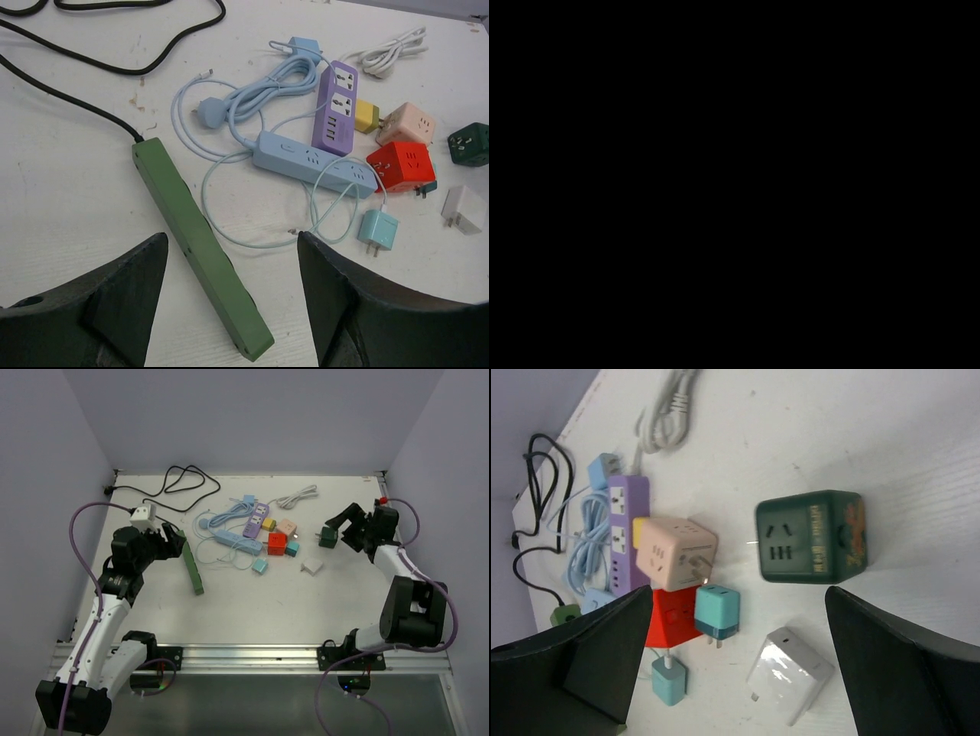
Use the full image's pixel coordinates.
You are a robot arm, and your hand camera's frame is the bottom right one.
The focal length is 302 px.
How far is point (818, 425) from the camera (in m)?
0.227
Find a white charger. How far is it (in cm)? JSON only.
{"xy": [789, 673], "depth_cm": 23.7}
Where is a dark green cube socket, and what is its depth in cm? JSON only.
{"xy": [812, 537], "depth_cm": 17.7}
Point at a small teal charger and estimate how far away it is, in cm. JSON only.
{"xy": [667, 680], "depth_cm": 34.6}
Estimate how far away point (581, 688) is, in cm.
8.5
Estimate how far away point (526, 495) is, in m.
0.704
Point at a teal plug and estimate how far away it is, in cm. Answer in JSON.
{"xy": [717, 612], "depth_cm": 28.4}
